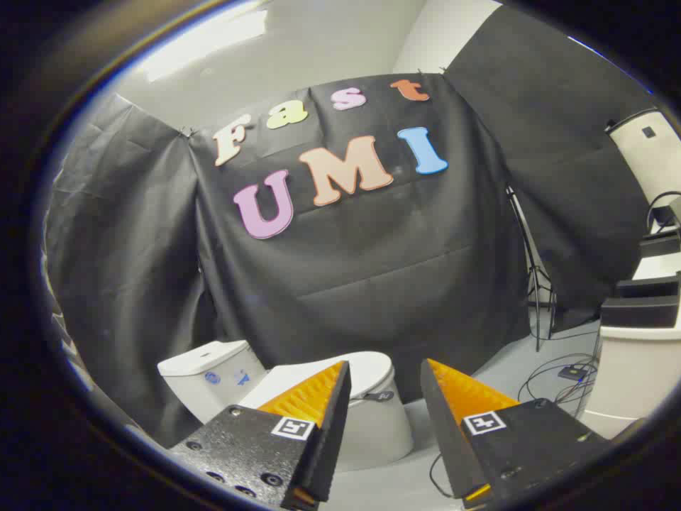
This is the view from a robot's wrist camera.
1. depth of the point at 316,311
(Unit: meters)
Roughly 0.860 m.
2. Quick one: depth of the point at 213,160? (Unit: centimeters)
Roughly 110.2 cm from the viewpoint.
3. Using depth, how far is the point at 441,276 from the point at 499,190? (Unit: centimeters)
My estimate is 53.9 cm.
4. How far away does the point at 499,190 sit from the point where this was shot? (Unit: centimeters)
It's 80.0 cm away.
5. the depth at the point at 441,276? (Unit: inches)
It's roughly 31.4 in from the lens.
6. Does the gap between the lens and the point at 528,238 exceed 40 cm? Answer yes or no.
yes
